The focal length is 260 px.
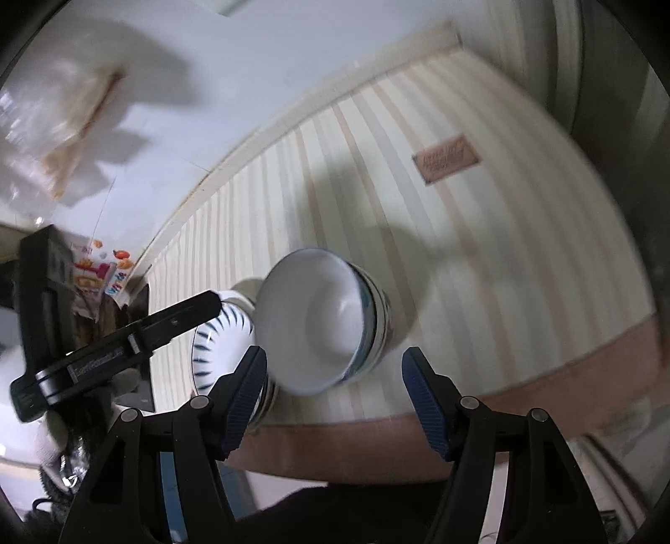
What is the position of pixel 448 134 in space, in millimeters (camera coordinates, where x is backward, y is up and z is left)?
(-263, 190, -145)

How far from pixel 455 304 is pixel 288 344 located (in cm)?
16.8

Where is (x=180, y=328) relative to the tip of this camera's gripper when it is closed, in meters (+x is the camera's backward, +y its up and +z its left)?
(-0.014, 0.008, 0.099)

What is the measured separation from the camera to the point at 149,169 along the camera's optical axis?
40.1 centimetres

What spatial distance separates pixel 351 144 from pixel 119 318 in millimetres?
792

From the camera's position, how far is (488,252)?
22.4 cm

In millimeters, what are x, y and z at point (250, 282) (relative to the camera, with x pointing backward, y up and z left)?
(-395, 4, 131)

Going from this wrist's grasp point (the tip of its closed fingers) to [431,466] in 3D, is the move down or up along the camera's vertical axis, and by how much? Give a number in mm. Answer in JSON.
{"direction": "down", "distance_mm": 155}

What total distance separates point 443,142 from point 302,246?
234mm

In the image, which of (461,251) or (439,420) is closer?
(439,420)

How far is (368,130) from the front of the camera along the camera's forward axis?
32.8cm

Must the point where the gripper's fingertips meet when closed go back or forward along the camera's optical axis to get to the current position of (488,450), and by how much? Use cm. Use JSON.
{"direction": "back", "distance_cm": 7.9}

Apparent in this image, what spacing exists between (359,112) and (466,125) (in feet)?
0.571

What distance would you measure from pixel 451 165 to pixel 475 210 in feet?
0.215

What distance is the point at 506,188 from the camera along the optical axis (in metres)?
0.219

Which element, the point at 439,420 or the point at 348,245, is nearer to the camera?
the point at 439,420

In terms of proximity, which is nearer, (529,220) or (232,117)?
(529,220)

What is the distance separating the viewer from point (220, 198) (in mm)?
504

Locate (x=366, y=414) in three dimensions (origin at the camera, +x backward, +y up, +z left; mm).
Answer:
(-260, -144, -36)

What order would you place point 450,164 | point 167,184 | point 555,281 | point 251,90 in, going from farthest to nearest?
point 167,184
point 251,90
point 450,164
point 555,281

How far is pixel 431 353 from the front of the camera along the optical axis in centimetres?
23.8

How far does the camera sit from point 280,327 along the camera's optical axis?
243 millimetres

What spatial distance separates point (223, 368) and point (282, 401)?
11.6 centimetres

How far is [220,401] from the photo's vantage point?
0.249 feet

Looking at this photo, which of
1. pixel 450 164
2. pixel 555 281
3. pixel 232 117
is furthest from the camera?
pixel 232 117

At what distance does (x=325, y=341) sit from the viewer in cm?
26.9

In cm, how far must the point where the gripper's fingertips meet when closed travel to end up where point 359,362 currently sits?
7.0
